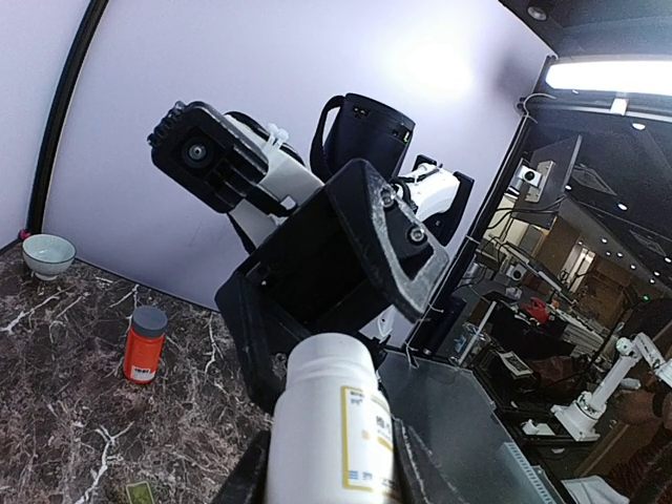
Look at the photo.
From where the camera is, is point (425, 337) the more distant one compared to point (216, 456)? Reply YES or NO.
YES.
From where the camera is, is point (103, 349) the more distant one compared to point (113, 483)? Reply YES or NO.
YES.
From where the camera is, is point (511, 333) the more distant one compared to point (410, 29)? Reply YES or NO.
YES.
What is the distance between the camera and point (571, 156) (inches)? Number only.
24.9
